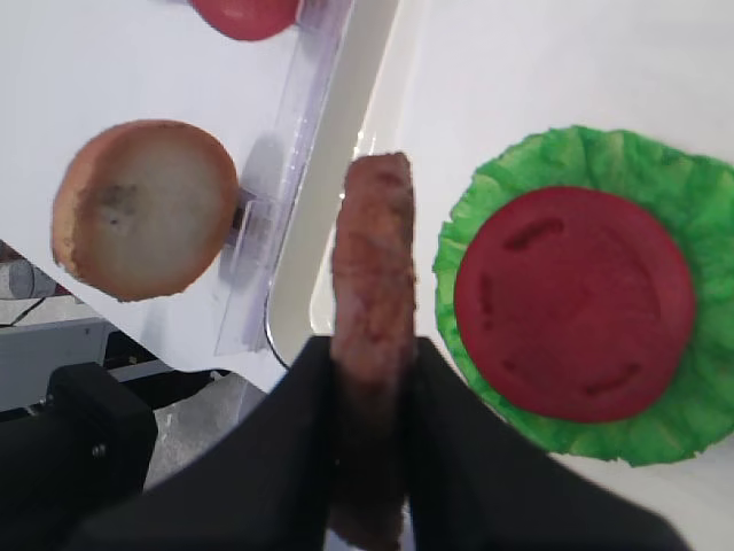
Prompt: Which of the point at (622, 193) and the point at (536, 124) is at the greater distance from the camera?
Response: point at (536, 124)

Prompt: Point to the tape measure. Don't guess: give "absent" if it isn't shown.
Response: absent

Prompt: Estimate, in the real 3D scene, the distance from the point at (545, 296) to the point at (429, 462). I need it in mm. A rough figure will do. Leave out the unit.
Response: 130

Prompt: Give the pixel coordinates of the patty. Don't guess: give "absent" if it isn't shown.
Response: (373, 246)

